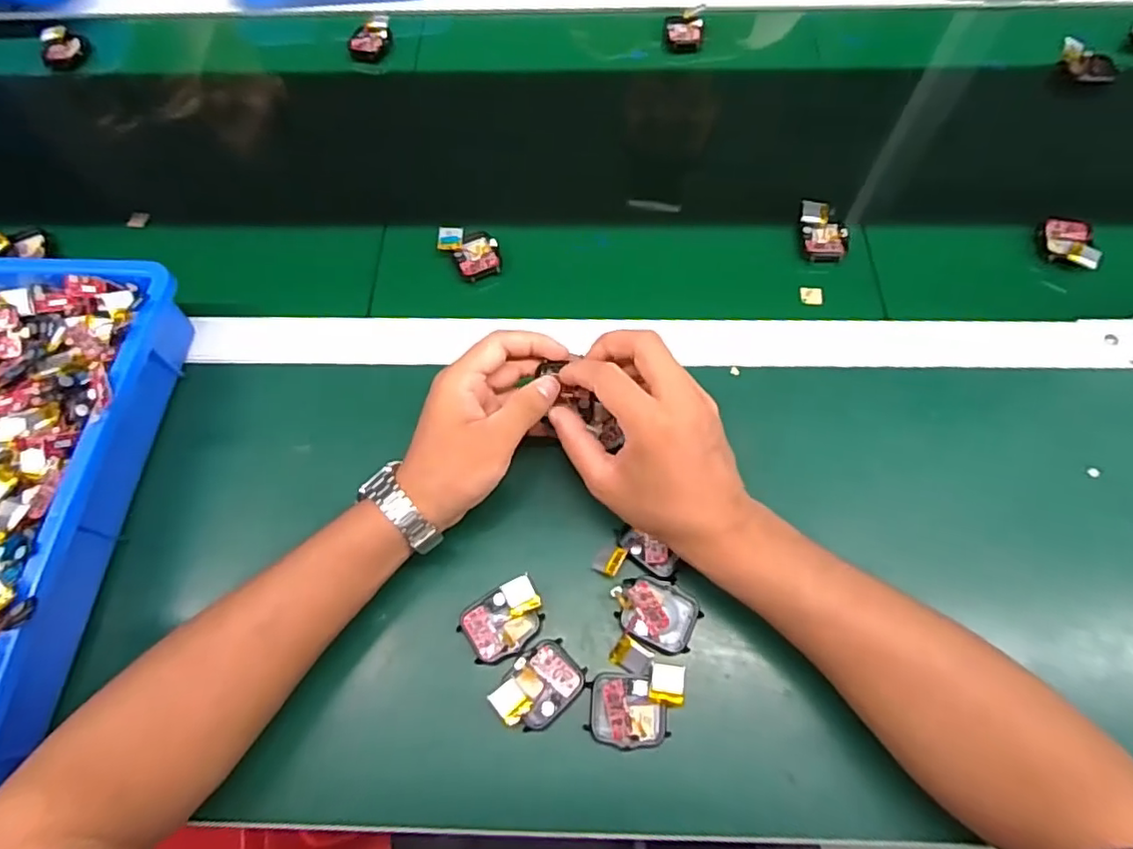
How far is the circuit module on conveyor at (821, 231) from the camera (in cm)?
50.1
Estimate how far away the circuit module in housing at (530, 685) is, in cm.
35.3
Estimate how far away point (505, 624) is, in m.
0.362
